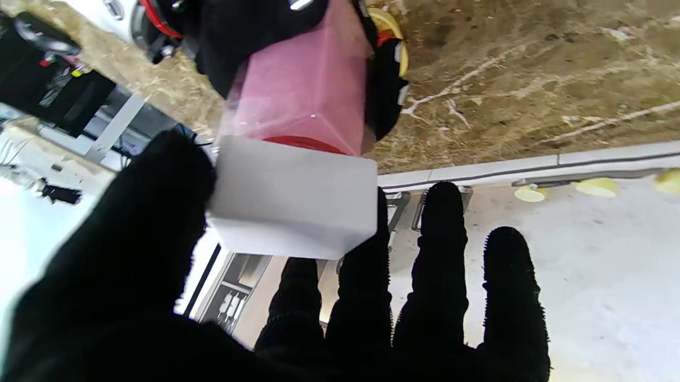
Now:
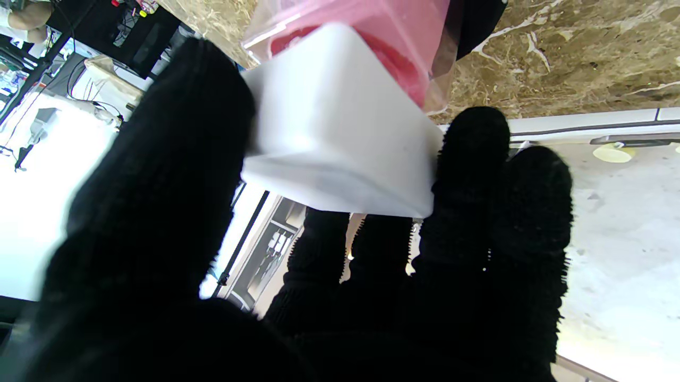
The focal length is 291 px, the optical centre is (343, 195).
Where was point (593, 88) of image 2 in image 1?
[506, 140]
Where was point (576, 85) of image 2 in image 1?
[492, 138]
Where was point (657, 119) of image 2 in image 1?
[559, 163]
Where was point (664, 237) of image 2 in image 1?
[581, 264]
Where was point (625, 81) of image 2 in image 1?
[529, 135]
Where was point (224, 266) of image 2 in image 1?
hidden
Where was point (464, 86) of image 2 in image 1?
[402, 141]
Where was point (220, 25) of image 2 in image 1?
[164, 91]
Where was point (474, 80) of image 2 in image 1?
[410, 137]
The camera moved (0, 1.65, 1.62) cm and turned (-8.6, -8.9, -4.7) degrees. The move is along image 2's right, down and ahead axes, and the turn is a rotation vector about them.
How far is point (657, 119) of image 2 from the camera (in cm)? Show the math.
In image 1: (559, 163)
Lens distortion: too large to triangulate
Depth by eye: about 37.2 cm
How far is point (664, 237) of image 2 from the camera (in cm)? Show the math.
In image 1: (581, 264)
Lens distortion: too large to triangulate
Depth by eye: about 30.1 cm
